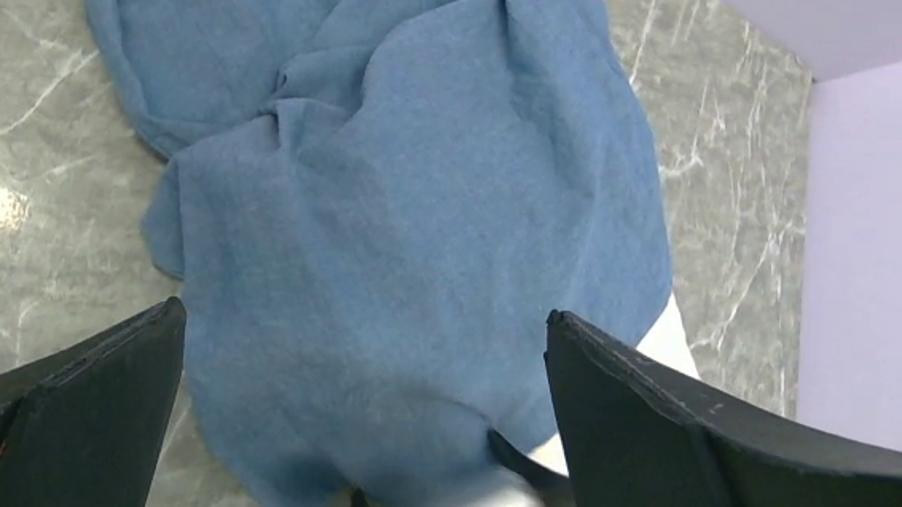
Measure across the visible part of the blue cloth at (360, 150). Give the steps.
Real span ~ 31.4 cm
Edges: (148, 211), (625, 76)
Span in the image = sqrt((625 - 148)**2 + (211 - 76)**2) = 496 px
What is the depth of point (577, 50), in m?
0.39
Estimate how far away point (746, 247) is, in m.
0.70
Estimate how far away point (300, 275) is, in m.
0.31
